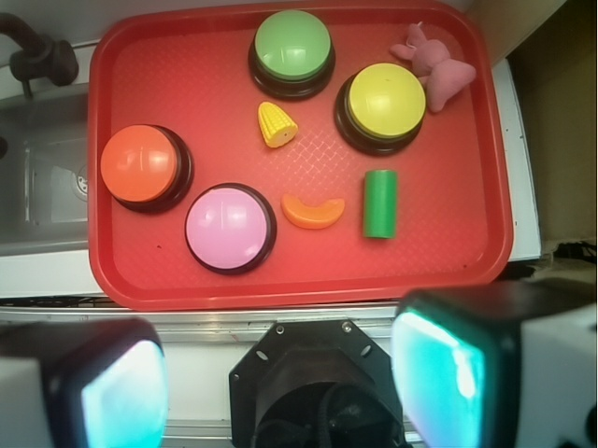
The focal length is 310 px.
### What distance is the yellow button at (386,101) from the camera at? (in cm)
approx. 27.1 centimeters

### What distance is the red tray at (140,281) from the camera at? (in cm)
approx. 29.4 centimeters

### What distance is the spot at pixel (38,160) from the camera at? (in cm)
approx. 30.5 centimeters

### What distance is the spot at pixel (189,231) from the camera at? (in cm)
approx. 27.0 centimeters

### What distance is the spot at pixel (187,244) from the camera at? (in cm)
approx. 27.3 centimeters

### What distance is the spot at pixel (254,193) from the camera at? (in cm)
approx. 28.0 centimeters

### If I'm looking through this camera, how far away is the spot at pixel (296,259)? (in cm)
approx. 29.7 centimeters

### The spot at pixel (261,19) is how far from the camera? (in cm)
approx. 30.7 centimeters

